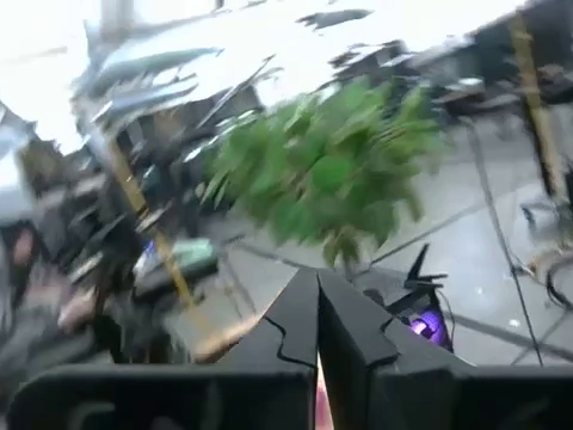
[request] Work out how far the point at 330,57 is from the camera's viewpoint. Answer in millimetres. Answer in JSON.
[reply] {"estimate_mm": 4084}
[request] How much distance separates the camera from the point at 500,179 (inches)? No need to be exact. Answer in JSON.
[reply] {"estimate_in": 138}
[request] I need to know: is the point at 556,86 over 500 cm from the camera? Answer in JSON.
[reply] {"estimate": false}
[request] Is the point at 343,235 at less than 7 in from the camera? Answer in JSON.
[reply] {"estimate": false}
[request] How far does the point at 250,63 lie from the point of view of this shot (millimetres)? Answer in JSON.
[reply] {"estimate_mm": 4009}
